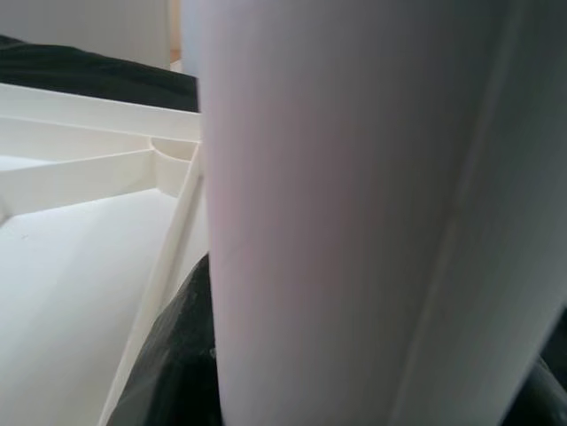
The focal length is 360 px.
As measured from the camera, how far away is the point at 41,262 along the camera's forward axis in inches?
7.98

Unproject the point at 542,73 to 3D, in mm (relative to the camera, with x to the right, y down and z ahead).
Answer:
(32, -16, 43)

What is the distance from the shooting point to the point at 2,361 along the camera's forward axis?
6.07 inches

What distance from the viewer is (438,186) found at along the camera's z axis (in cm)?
4.8

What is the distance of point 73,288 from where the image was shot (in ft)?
0.63

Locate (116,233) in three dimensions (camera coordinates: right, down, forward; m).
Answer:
(-0.107, 0.017, 0.230)

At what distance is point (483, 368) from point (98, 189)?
0.813 ft

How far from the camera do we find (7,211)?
22.8cm

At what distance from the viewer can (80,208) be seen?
0.24m

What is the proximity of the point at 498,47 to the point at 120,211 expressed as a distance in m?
0.25

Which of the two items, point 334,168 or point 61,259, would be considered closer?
point 334,168

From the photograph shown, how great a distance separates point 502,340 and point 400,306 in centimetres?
2.2

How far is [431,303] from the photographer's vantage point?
0.06 metres

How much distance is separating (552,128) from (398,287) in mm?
30

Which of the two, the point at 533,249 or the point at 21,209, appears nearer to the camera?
the point at 533,249

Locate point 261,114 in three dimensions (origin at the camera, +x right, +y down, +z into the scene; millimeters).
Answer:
(-3, -14, 53)

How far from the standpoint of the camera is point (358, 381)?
0.06 meters

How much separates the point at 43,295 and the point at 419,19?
212 mm

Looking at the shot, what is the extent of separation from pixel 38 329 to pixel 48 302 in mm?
17

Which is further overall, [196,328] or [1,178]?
[1,178]

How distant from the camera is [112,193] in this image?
0.25m
